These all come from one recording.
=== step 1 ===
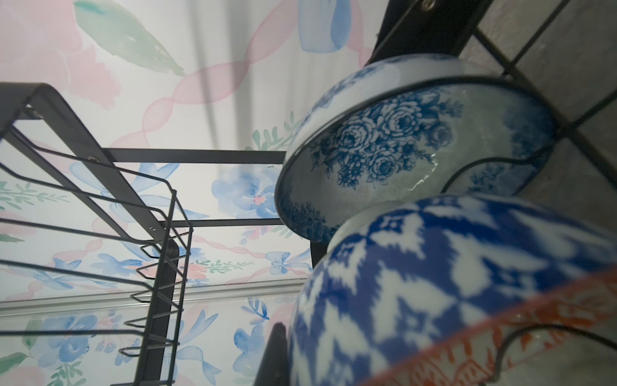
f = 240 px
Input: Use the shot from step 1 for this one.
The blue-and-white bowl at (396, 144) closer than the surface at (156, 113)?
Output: yes
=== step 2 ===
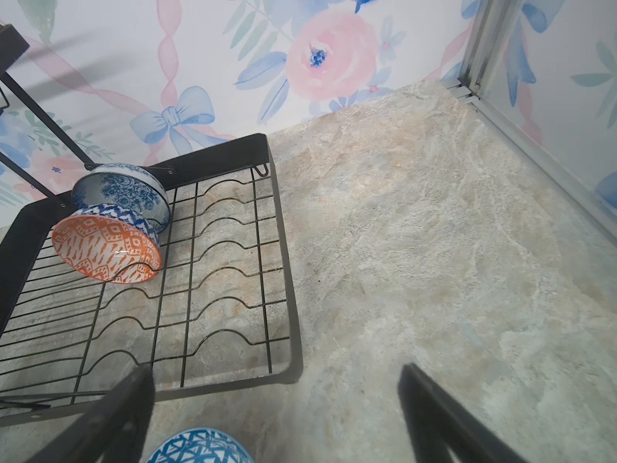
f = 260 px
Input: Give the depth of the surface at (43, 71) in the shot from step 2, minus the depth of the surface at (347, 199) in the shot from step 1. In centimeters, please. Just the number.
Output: 14.0
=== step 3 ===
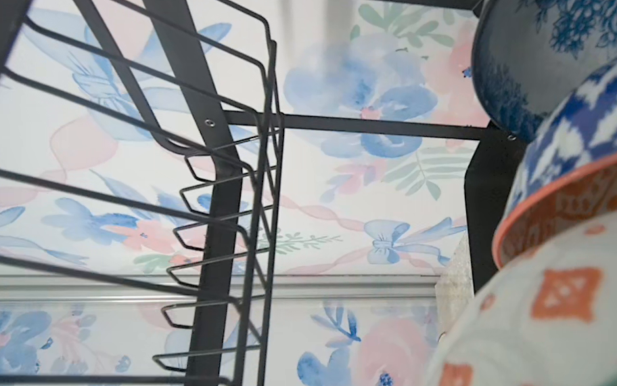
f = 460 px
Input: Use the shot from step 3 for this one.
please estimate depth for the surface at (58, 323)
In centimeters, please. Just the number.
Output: 76.9
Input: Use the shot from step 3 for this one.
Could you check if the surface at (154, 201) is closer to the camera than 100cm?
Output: yes
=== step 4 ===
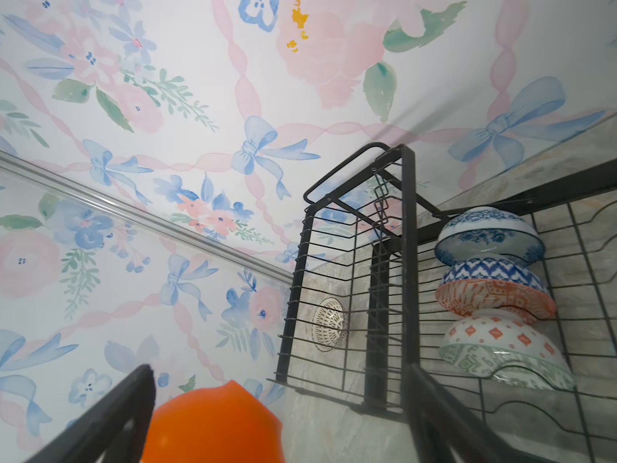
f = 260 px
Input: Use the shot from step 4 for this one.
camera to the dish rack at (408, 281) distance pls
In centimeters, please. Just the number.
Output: 24.5
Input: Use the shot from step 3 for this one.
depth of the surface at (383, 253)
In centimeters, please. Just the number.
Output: 67.7
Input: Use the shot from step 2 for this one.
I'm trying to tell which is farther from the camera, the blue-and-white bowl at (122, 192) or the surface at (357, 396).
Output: blue-and-white bowl at (122, 192)
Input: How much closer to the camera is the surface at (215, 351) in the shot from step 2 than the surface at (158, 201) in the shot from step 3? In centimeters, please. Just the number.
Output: 31.1
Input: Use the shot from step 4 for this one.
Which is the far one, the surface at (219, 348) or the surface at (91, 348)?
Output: surface at (219, 348)
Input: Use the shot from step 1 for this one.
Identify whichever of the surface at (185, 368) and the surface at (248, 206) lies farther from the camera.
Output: surface at (185, 368)
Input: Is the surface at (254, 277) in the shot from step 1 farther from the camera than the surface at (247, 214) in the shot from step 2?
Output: yes
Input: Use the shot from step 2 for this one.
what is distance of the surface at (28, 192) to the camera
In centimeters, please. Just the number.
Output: 43.2
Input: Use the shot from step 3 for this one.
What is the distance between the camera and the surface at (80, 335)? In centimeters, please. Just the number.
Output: 75.8
